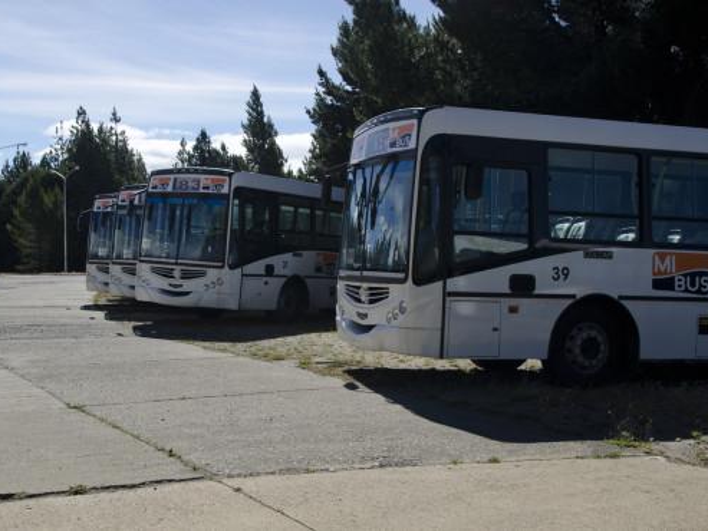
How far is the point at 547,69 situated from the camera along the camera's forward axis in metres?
22.3

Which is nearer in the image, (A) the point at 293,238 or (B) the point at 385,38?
(A) the point at 293,238

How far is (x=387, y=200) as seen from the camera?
450 inches

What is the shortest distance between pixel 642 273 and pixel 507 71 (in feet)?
40.4

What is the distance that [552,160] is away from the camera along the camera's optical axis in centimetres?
1127

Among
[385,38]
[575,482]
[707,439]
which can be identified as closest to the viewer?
[575,482]

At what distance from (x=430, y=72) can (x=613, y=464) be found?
2136 cm

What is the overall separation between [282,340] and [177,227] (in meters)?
4.53

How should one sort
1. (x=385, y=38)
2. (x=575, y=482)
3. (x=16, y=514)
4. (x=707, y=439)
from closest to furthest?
(x=16, y=514) < (x=575, y=482) < (x=707, y=439) < (x=385, y=38)

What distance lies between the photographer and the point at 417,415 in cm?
950

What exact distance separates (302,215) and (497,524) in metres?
15.6

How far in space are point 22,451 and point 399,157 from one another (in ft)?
18.8

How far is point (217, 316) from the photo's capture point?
22758mm

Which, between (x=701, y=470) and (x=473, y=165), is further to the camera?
(x=473, y=165)

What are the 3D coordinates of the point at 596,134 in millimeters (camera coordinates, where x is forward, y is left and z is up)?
(11523, -2947, 1597)

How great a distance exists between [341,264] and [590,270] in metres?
3.20

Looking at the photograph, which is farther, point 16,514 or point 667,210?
point 667,210

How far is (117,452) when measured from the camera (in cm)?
735

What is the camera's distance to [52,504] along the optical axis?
19.3ft

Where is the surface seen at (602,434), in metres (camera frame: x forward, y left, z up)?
(8.73, -2.29, -1.55)

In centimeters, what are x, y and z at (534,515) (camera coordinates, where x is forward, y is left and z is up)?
(598, -114, -158)

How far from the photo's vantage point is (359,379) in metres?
12.0

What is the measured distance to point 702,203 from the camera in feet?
39.4
